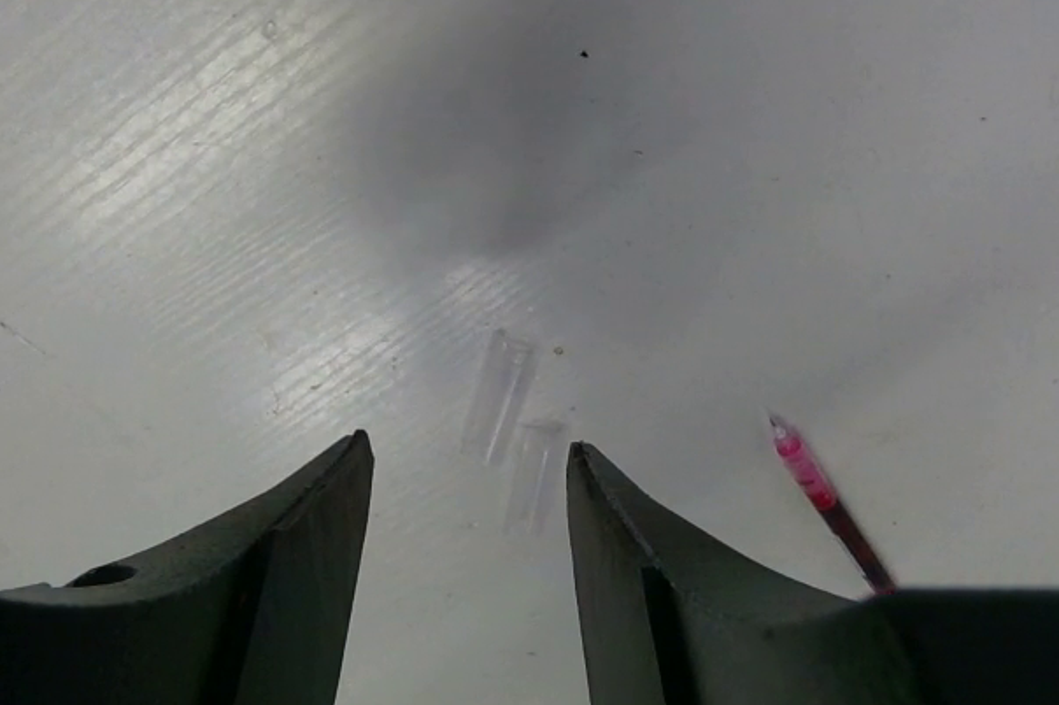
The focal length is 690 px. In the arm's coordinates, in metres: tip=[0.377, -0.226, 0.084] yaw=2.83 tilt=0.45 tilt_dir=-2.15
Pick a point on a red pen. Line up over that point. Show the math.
Red pen: pixel (796, 453)
Going straight down, the gripper lands at: (449, 333)
Error right in the picture ≈ 0.123 m
Error up in the picture ≈ -0.050 m
Picture right, in the arm's axes = (cos(yaw), sin(yaw)) = (cos(2.83), sin(2.83)) = (-0.952, 0.307)
Picture up, in the arm's axes = (-sin(yaw), cos(yaw)) = (-0.307, -0.952)
Move = error right × picture right + error up × picture up = 0.123 × (-0.952, 0.307) + (-0.050) × (-0.307, -0.952) = (-0.102, 0.085) m
Target = tip + move = (0.377, -0.226) + (-0.102, 0.085) = (0.275, -0.141) m
Distance to move = √((-0.102)² + 0.085²) = 0.133 m
Lined up already (within 0.02 m)? 0.133 ≥ 0.02, so no
